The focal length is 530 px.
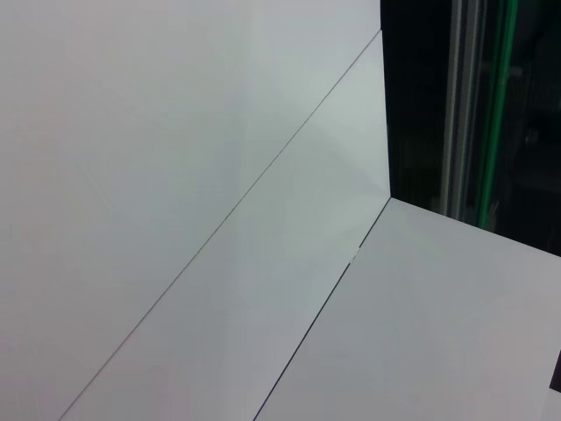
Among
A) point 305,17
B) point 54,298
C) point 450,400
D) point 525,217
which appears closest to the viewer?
point 54,298

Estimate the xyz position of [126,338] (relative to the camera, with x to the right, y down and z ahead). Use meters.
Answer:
(-0.152, 0.129, 0.551)

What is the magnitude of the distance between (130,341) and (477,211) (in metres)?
2.200

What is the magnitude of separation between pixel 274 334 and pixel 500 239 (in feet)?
1.603

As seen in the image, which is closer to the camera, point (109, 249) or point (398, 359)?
point (109, 249)

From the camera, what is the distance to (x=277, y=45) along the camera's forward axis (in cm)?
60.4

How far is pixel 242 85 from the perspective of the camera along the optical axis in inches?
22.66

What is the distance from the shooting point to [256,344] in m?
0.781

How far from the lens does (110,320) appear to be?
523 millimetres

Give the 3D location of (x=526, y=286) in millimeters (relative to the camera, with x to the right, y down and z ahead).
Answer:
(444, 130, 953)

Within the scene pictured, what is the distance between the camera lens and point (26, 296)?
0.437 metres

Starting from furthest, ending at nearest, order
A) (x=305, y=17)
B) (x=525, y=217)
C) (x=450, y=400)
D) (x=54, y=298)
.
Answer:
(x=525, y=217) → (x=450, y=400) → (x=305, y=17) → (x=54, y=298)

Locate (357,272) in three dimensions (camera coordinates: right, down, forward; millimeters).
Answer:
(151, 109, 980)

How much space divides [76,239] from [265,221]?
0.956ft

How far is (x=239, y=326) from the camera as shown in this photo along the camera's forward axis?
731 mm

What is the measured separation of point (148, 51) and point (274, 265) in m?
0.387

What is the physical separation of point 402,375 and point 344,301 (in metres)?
0.156

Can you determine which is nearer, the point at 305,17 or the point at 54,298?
the point at 54,298

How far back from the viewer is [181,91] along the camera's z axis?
50.4 cm

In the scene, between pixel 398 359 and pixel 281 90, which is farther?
pixel 398 359

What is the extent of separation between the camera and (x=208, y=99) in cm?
53.8

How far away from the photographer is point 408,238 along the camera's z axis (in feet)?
3.365

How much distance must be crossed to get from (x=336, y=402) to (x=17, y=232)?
593 millimetres
